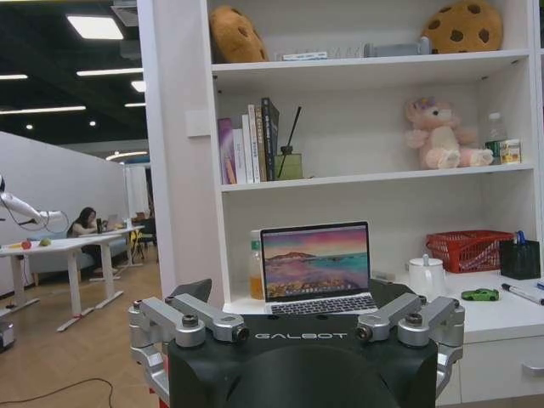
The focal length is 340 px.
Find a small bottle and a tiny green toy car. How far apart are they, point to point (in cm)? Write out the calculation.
Small bottle: pixel (256, 280), depth: about 98.8 cm
Tiny green toy car: pixel (484, 295), depth: about 82.7 cm
Offset across the image: about 57.7 cm
Depth offset = 98.8 - 82.7 = 16.1 cm
Distance = sqrt(offset across the image^2 + depth offset^2) = sqrt(57.7^2 + 16.1^2) = 59.9 cm
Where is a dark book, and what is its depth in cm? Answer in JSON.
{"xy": [270, 114], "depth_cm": 102.4}
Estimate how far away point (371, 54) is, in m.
1.029
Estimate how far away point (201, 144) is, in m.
1.201
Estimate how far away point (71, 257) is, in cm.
313.4
